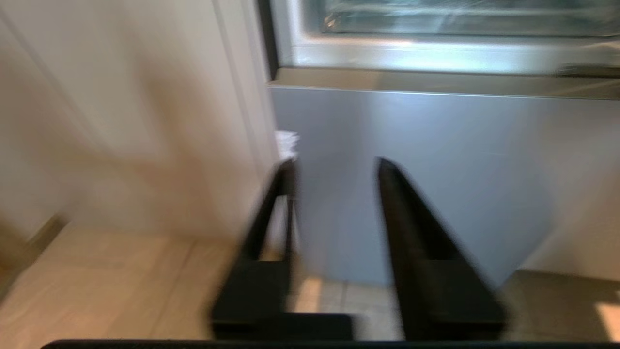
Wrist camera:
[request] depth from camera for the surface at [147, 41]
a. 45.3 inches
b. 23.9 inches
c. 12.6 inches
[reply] b
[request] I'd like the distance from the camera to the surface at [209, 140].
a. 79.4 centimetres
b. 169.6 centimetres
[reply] a
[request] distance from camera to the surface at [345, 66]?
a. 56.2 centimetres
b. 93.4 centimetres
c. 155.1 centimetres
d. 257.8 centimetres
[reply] a
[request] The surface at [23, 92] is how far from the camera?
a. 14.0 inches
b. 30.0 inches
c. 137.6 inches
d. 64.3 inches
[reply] b
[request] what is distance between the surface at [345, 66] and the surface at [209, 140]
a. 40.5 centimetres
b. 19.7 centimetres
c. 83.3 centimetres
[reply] a
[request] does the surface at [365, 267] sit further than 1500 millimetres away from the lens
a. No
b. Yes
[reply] a
